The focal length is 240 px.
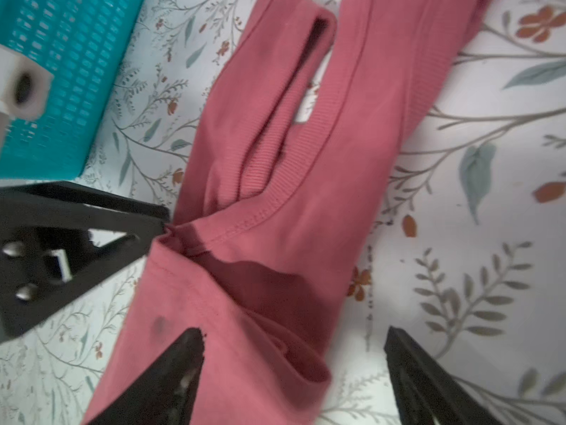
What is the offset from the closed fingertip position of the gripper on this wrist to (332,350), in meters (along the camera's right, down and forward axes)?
(0.021, 0.017, 0.025)

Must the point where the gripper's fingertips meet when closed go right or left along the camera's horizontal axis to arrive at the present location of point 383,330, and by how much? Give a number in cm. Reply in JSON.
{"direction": "right", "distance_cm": 4.3}

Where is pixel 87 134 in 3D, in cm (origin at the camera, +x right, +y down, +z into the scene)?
(-25.2, -9.5, 31.9)

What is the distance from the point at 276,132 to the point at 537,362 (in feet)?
0.497

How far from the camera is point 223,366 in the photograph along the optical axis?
11.7 centimetres

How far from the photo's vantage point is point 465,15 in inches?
3.85

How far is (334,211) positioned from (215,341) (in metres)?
0.084

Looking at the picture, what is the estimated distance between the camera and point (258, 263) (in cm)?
13.6

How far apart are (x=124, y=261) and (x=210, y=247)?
5.3cm

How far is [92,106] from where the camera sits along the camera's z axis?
1.025ft

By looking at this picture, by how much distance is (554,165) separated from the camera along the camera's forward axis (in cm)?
8.5

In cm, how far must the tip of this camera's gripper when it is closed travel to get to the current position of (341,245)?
4.6

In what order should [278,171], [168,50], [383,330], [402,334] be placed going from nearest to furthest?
[402,334] < [383,330] < [278,171] < [168,50]

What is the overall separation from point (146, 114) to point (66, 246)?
0.177 m

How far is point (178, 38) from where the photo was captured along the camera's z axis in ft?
0.842

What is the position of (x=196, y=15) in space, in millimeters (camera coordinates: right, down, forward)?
(-88, -190, 245)

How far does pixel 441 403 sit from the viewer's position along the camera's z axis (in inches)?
2.39

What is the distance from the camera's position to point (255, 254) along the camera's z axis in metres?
0.136

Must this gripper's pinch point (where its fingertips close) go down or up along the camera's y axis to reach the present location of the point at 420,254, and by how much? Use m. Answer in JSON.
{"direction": "up", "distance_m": 0.030}

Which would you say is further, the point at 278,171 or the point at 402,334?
the point at 278,171

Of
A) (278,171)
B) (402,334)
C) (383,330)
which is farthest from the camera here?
(278,171)

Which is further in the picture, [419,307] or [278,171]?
[278,171]

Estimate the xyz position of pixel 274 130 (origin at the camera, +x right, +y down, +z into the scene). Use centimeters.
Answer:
(-0.5, -4.8, 14.9)

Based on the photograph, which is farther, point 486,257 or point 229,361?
point 229,361

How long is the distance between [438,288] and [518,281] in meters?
0.027

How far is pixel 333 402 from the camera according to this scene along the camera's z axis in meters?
0.116

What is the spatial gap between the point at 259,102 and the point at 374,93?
7.3cm
